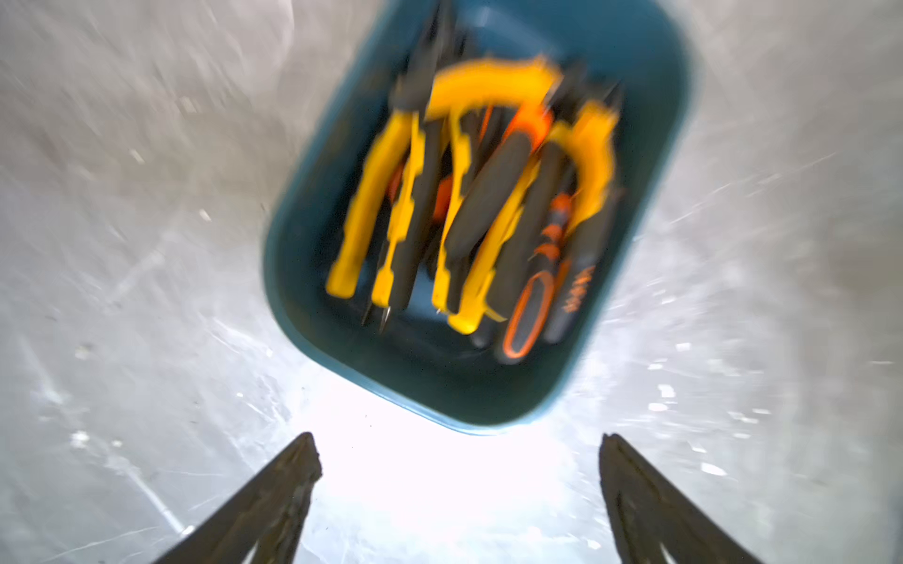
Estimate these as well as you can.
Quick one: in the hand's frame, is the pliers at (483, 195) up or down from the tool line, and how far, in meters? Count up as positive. 0.05
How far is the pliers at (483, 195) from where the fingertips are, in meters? 0.11
